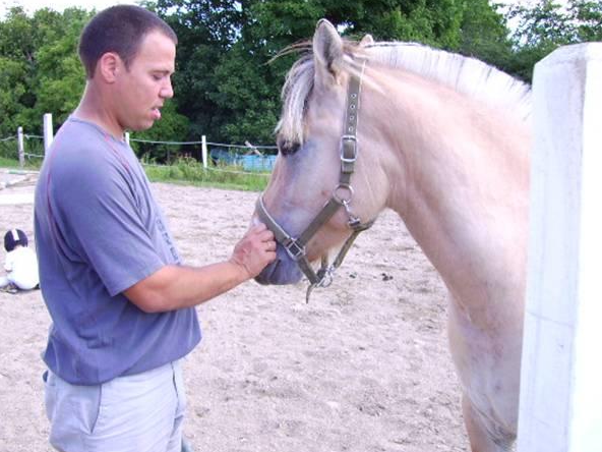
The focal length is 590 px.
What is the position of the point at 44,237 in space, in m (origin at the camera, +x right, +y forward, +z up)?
(-0.67, 1.54, -0.03)

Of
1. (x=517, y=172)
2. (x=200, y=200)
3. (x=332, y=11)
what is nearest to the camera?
(x=517, y=172)

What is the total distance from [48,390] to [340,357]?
2749 millimetres

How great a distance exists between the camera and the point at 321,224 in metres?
1.83

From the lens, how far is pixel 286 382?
3778 millimetres

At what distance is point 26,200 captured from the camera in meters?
4.88

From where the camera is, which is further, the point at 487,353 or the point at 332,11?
the point at 332,11

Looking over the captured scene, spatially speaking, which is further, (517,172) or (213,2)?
(213,2)

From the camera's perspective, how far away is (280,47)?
77.3 feet

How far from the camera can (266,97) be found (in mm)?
25266

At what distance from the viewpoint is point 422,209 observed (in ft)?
6.01

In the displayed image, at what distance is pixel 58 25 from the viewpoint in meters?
37.2

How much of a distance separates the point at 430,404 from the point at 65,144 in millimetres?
2787

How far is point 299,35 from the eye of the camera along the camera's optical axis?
2280 cm

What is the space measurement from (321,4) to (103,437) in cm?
2228

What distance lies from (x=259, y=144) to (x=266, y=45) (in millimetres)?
4176

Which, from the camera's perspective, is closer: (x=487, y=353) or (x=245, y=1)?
(x=487, y=353)

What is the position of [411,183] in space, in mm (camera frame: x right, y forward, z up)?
(340, 1823, 130)

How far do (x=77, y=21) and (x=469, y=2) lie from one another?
22.6m

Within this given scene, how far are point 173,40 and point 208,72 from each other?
89.9 feet

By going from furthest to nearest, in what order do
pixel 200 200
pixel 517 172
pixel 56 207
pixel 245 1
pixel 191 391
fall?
1. pixel 245 1
2. pixel 200 200
3. pixel 191 391
4. pixel 517 172
5. pixel 56 207

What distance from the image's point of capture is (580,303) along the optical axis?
0.77m

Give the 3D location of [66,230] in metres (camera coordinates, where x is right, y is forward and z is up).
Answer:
(-0.58, 1.45, -0.01)
